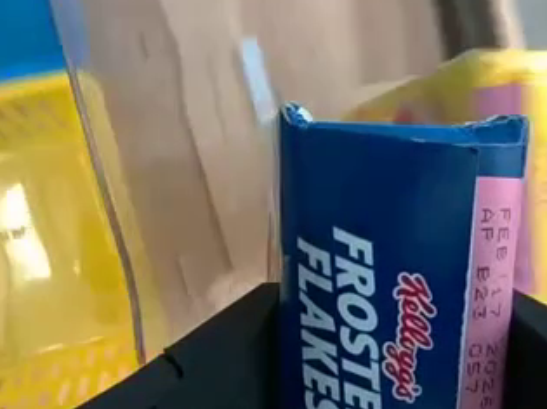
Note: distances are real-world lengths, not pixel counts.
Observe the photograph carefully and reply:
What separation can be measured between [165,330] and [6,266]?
0.226 ft

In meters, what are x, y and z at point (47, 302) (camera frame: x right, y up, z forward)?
(-0.092, -0.041, 0.243)

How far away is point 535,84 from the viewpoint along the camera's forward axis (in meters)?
0.135

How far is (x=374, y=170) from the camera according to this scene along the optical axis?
0.070 meters

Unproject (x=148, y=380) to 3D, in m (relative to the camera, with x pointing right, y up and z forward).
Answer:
(-0.015, -0.021, 0.069)

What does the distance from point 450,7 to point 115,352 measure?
21.9 centimetres

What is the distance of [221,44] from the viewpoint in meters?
0.253

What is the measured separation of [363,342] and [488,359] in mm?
19

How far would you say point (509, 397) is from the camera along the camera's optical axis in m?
0.085

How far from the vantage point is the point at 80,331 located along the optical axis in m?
0.244

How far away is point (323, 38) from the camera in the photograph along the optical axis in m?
0.259

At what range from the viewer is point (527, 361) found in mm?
79

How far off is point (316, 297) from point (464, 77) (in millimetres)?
87

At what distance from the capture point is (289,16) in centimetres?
25.6

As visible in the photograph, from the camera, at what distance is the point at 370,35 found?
0.262 metres

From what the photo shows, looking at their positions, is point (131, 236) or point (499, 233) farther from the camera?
point (131, 236)

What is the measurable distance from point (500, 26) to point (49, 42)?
0.651ft

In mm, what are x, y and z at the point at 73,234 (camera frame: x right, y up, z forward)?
(-81, -13, 243)

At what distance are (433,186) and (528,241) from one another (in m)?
0.080

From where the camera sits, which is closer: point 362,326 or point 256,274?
point 362,326

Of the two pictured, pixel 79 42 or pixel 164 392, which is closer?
pixel 164 392
